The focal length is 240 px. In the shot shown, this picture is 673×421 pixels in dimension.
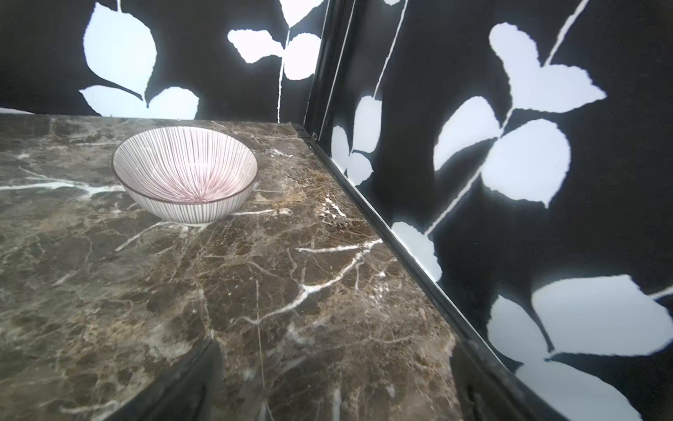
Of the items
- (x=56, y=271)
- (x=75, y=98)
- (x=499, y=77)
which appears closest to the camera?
(x=56, y=271)

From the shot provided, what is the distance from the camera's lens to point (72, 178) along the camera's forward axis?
236 millimetres

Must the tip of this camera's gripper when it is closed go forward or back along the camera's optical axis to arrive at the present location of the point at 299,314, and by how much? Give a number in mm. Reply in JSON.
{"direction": "forward", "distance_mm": 109}

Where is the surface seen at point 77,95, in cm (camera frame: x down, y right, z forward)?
(-15.1, -34.8, 32.0)

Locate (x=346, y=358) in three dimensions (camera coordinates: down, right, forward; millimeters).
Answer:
(108, 11, 190)

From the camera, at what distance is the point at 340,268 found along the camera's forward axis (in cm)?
25.1

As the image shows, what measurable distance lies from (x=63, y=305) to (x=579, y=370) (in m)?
0.421

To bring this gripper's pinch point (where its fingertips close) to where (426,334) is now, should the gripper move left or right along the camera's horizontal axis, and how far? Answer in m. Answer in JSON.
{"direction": "right", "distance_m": 0.089}

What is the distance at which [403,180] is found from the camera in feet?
1.149

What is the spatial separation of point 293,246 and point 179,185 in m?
0.137

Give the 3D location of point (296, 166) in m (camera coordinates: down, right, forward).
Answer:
(-0.068, -0.056, 0.358)

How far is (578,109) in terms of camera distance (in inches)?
7.59

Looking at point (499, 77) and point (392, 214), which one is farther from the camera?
point (392, 214)

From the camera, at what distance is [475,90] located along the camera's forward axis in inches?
9.97

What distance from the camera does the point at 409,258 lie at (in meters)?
0.295

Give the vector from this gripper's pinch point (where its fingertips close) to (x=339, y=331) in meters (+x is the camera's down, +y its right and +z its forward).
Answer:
(0.044, 0.005, 0.109)

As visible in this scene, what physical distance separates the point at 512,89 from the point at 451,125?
6.4cm

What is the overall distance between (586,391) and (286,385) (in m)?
0.268

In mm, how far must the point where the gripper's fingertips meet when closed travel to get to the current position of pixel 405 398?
131

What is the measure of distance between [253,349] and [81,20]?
415 millimetres

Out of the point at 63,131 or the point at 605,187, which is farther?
the point at 63,131

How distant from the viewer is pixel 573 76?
0.632ft

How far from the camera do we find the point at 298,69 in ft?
1.444

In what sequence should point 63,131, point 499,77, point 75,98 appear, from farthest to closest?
1. point 75,98
2. point 63,131
3. point 499,77

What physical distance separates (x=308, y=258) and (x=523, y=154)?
0.757 ft

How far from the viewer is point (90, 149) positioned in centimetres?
26.8

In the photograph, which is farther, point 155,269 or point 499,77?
point 499,77
